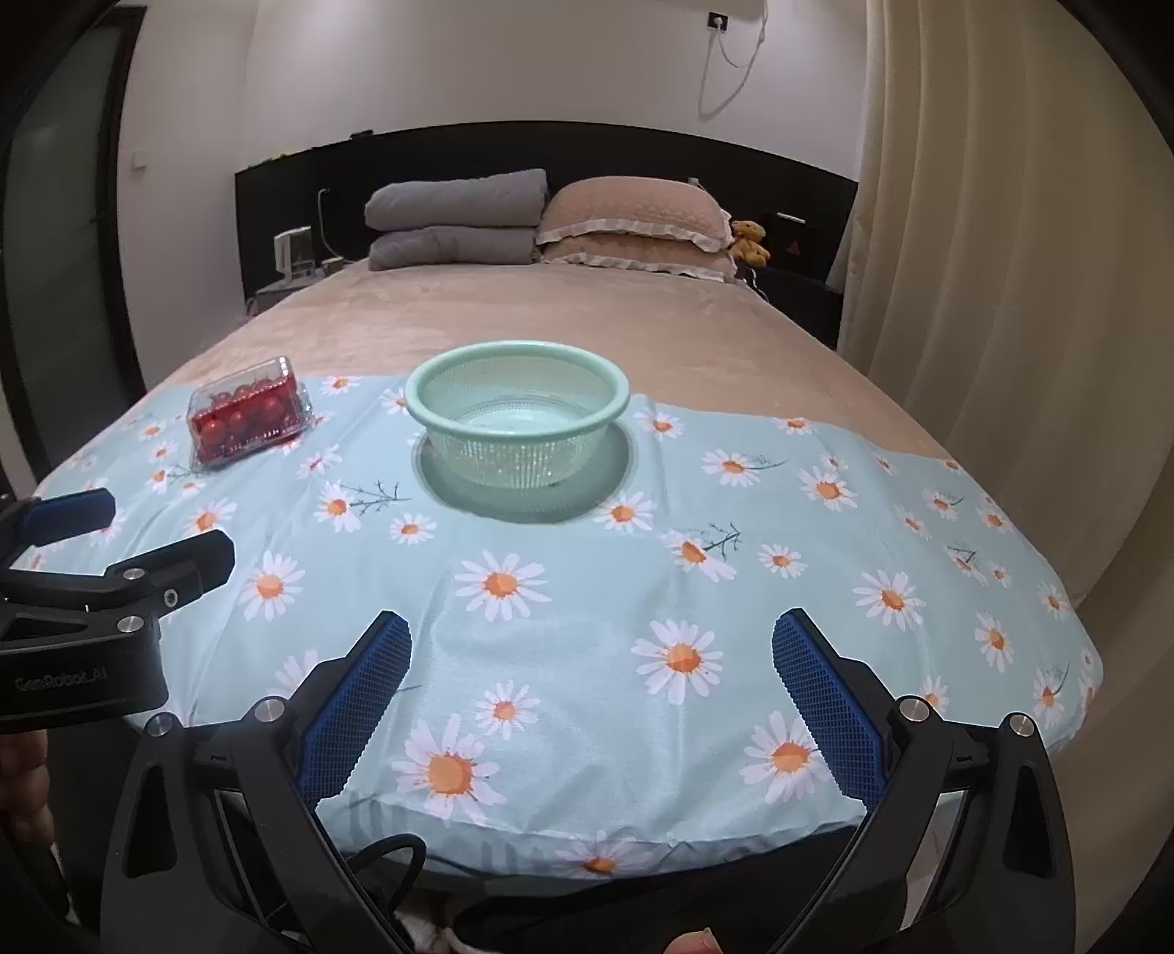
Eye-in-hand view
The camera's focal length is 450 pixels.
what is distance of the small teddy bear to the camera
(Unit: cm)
Around 159.1 cm.
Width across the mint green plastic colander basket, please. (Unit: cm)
roughly 17.3 cm
